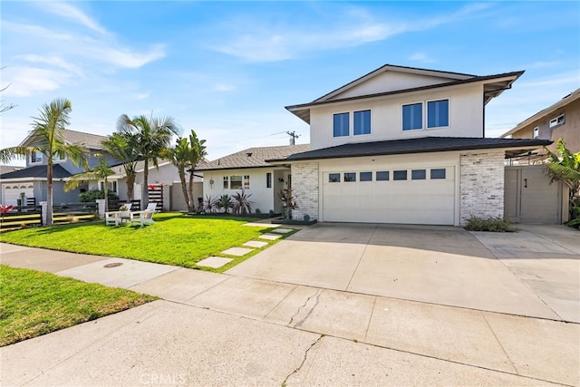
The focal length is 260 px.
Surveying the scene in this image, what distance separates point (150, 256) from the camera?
6855mm

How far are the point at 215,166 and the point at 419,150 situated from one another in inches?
498

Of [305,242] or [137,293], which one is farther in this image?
[305,242]

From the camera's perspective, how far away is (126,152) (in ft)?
51.1

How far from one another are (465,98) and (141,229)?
15.1m

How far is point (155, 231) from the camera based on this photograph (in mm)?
10688

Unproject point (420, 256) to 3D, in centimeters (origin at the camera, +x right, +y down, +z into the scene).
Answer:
(329, 158, 653)

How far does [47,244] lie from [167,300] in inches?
302

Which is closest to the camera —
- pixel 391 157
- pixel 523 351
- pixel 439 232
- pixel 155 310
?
pixel 523 351

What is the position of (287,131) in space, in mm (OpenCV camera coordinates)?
(-330, -8986, 37688)

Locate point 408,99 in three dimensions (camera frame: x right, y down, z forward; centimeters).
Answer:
(553, -441, 1209)

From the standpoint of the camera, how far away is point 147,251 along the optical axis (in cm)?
743

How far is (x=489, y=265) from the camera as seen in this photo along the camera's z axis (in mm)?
5793

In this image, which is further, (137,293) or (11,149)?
(11,149)

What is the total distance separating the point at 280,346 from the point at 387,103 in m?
12.2

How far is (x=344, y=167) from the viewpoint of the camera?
1214 centimetres

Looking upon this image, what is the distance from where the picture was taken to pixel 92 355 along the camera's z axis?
9.57ft

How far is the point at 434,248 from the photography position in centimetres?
718

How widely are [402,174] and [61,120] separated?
16.8 m

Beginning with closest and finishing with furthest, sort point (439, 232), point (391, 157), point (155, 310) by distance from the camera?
point (155, 310)
point (439, 232)
point (391, 157)

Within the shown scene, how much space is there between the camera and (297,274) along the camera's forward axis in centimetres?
554

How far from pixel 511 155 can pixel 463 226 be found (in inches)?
203

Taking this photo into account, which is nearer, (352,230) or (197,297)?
(197,297)
